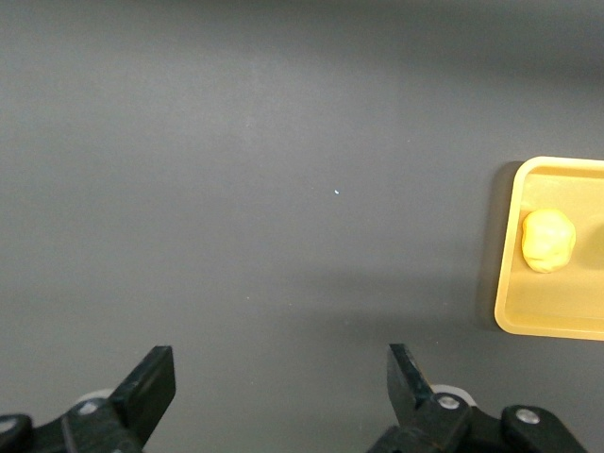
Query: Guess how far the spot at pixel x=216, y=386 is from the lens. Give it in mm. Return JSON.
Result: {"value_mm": 594}
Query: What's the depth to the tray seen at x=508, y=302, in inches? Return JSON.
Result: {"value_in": 22.0}
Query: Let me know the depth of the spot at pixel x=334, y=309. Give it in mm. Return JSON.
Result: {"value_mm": 571}
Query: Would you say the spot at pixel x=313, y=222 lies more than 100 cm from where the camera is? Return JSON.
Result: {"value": false}
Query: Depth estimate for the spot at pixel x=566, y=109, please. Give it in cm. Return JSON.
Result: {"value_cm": 52.0}
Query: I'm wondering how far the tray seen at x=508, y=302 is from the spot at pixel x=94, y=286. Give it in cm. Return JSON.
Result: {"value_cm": 64.6}
